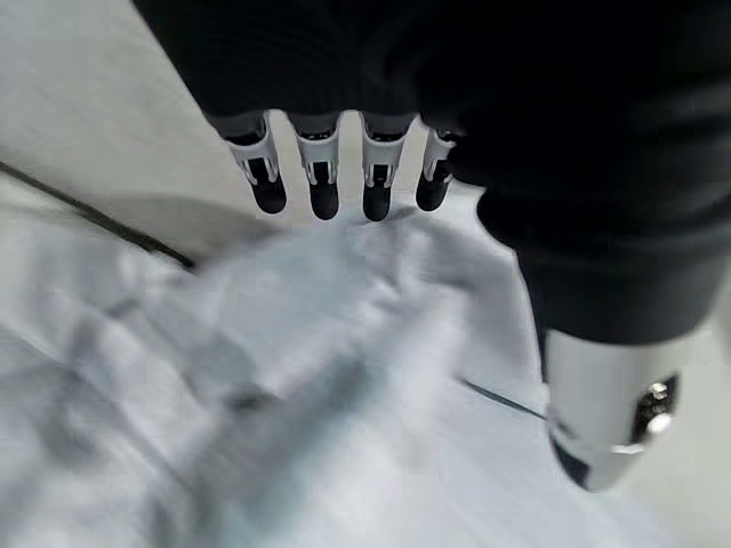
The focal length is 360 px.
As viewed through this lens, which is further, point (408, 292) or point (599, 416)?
point (408, 292)

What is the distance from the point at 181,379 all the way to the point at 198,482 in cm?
5.1

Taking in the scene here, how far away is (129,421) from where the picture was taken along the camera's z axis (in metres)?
0.198

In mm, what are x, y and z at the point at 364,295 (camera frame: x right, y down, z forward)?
(-4, 0, 174)

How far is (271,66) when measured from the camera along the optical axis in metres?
0.061

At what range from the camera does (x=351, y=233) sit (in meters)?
0.200

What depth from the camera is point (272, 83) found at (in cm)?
6.5

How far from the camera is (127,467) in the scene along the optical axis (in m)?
0.189

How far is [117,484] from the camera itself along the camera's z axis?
0.183m

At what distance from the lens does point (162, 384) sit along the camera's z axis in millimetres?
193

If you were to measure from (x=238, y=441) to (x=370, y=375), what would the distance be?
0.243 ft

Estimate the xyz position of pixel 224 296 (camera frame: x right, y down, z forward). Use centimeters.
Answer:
(-7.8, 0.0, 18.8)

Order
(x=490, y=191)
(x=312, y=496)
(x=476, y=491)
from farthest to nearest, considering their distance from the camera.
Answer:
(x=476, y=491)
(x=312, y=496)
(x=490, y=191)

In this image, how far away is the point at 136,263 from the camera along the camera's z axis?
0.230 meters

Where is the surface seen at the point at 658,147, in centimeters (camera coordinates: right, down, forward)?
(3.1, -1.6, 3.9)

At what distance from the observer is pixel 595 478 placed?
7.1cm

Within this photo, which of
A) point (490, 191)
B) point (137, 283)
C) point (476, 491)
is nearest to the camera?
point (490, 191)

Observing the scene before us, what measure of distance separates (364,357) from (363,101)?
0.403ft

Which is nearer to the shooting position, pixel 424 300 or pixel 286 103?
pixel 286 103

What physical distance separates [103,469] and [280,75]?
8.42 inches

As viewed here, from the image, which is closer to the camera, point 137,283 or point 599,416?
point 599,416
